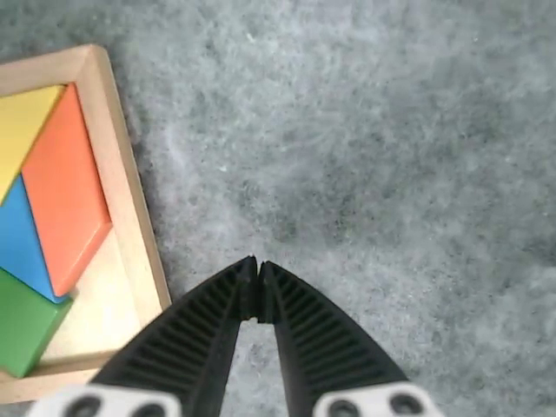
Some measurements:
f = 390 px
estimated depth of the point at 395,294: 5.8 in
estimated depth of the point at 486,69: 5.1 in
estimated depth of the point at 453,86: 5.2 in
